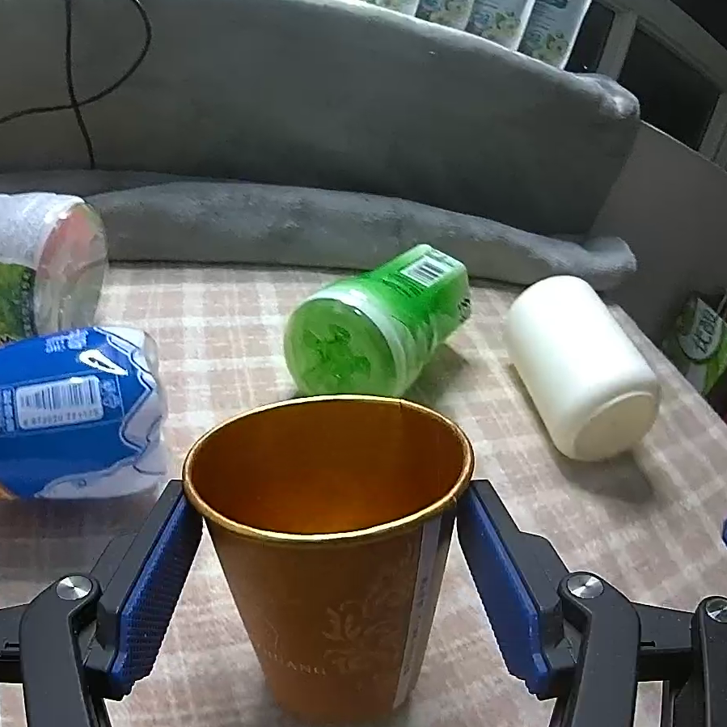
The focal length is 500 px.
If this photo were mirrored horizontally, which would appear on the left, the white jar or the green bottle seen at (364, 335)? the white jar
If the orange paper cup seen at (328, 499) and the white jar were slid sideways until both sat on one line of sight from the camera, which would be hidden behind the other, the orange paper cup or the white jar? the white jar
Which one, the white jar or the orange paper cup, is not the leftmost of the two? the white jar
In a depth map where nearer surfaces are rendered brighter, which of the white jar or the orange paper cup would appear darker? the white jar
